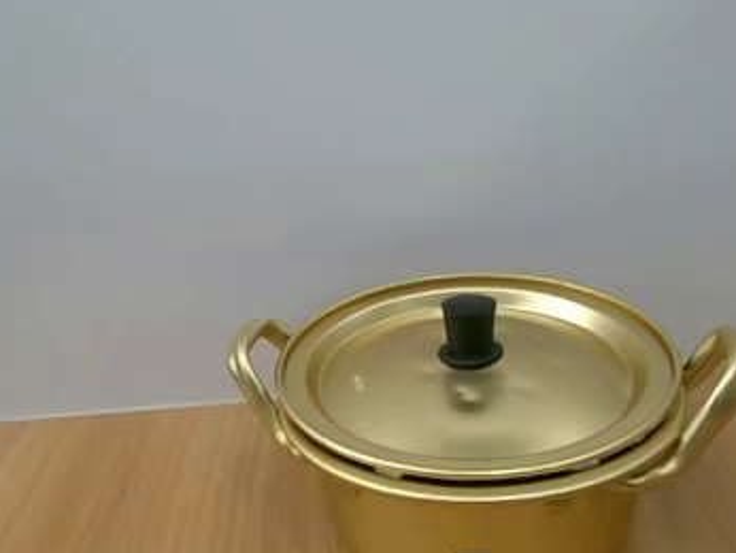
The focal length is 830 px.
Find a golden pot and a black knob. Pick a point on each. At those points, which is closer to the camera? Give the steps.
Golden pot: at (479, 515), depth: about 29.3 cm
Black knob: at (469, 330), depth: about 34.0 cm
Depths: 29.3 < 34.0
Answer: golden pot
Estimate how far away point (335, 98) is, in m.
0.430
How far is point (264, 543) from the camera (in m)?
0.382
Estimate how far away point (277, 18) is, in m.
0.411
